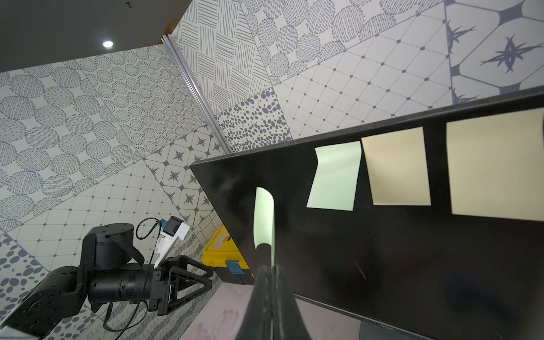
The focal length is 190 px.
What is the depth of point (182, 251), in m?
0.812
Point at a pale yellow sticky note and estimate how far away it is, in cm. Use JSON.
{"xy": [393, 150], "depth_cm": 19.4}
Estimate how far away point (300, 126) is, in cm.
64.3
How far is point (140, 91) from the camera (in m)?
0.732
